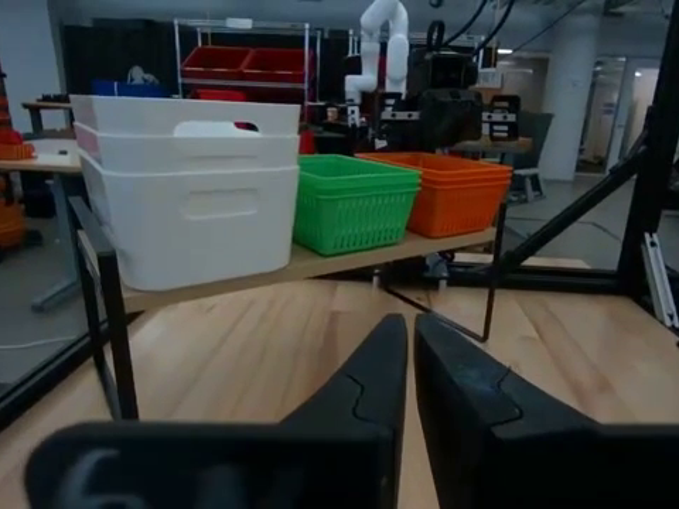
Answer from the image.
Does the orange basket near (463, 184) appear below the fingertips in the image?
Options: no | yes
no
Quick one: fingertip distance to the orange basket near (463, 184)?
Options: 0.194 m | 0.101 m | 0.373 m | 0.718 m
0.373 m
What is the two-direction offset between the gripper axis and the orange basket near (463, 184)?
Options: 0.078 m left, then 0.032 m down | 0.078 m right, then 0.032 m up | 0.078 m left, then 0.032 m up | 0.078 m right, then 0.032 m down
0.078 m right, then 0.032 m down
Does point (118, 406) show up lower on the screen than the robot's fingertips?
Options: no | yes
yes
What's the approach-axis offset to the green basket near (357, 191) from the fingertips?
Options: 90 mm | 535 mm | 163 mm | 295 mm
295 mm
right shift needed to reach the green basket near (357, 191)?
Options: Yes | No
No
